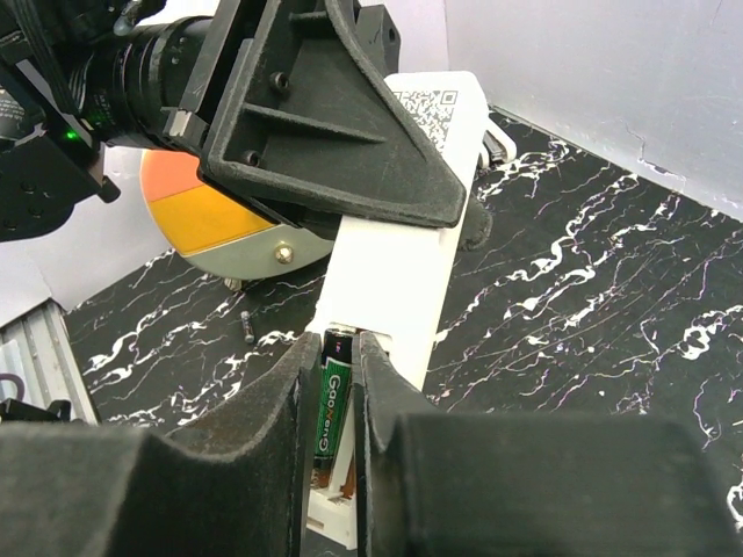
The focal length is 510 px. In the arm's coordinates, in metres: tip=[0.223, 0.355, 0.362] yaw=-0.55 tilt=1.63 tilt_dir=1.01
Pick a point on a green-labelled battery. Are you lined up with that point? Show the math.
Green-labelled battery: pixel (336, 400)
Spot straight below the gripper: (336, 349)
Offset right in the picture ≈ -0.002 m
Offset up in the picture ≈ -0.013 m
Picture right, in the arm's axes = (cos(yaw), sin(yaw)) = (cos(-0.55), sin(-0.55)) = (0.853, -0.523)
Picture up, in the arm's axes = (-sin(yaw), cos(yaw)) = (0.523, 0.853)
Move = offset right × picture right + offset up × picture up = -0.002 × (0.853, -0.523) + (-0.013) × (0.523, 0.853) = (-0.009, -0.010) m
Goal = tip + move = (0.223, 0.355) + (-0.009, -0.010) = (0.214, 0.345) m
Distance to move = √((-0.009)² + (-0.010)²) = 0.013 m
Lined up (within 0.02 m)? 0.013 < 0.02, so yes
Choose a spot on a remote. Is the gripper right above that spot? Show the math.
Remote: pixel (413, 255)
Spot straight below the gripper: (336, 349)
Offset right in the picture ≈ 0.026 m
Offset up in the picture ≈ 0.021 m
Picture right, in the arm's axes = (cos(yaw), sin(yaw)) = (cos(-0.55), sin(-0.55)) = (0.853, -0.523)
Picture up, in the arm's axes = (-sin(yaw), cos(yaw)) = (0.523, 0.853)
Move = offset right × picture right + offset up × picture up = 0.026 × (0.853, -0.523) + 0.021 × (0.523, 0.853) = (0.033, 0.004) m
Goal = tip + move = (0.223, 0.355) + (0.033, 0.004) = (0.256, 0.359) m
Distance to move = √(0.033² + 0.004²) = 0.033 m
Lined up (within 0.02 m)? 0.033 ≥ 0.02, so no
